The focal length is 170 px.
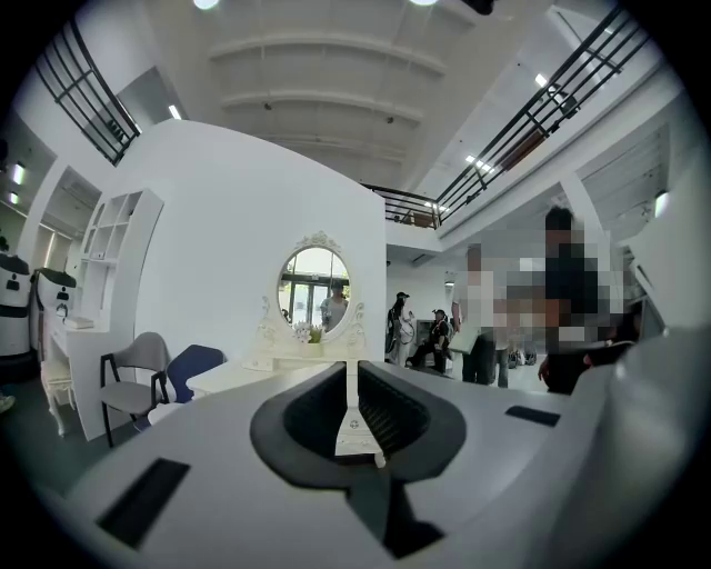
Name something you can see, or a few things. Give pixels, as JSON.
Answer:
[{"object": "mirror", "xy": [313, 290]}]

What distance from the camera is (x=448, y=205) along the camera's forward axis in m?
3.423

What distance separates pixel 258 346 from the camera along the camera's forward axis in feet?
2.875

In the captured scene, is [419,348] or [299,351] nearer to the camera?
[299,351]

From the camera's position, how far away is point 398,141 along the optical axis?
4033 mm

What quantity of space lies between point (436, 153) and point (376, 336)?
4822mm

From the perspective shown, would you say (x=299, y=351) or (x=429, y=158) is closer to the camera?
(x=299, y=351)

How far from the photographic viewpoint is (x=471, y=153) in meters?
3.438

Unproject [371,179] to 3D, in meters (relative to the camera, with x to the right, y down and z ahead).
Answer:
(0.548, -3.152, 4.714)

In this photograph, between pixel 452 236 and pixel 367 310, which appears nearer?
pixel 367 310

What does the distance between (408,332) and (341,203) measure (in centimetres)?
297.6

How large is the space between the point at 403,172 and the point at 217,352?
6.097m

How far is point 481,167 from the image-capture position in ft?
7.123

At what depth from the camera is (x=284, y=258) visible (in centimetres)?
102.1

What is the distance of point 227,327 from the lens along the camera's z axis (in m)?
0.881

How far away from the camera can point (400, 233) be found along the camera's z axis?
304.9cm

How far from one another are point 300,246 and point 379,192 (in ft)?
9.543

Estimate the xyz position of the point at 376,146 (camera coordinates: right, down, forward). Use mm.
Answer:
(671, -4098, 4260)
